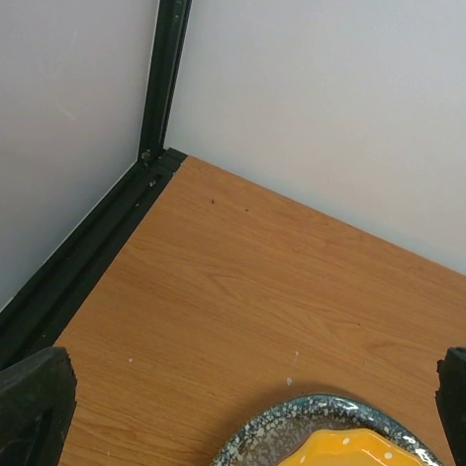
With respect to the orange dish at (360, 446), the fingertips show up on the left side of the frame.
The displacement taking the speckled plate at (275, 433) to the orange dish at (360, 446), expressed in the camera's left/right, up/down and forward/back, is 7.4 cm right, 0.8 cm down and 0.8 cm back.
